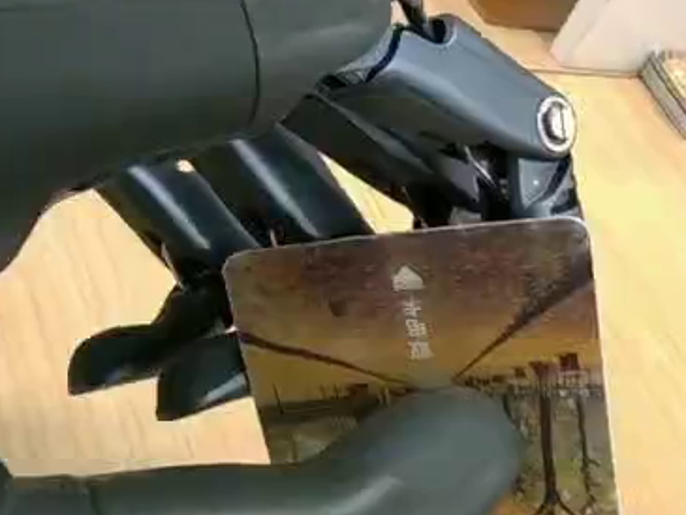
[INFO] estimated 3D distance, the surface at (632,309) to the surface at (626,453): 7 cm
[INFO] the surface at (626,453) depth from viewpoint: 28 cm
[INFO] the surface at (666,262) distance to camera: 36 cm
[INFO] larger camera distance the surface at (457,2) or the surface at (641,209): the surface at (457,2)
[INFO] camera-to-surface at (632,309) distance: 33 cm
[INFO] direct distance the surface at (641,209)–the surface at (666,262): 3 cm
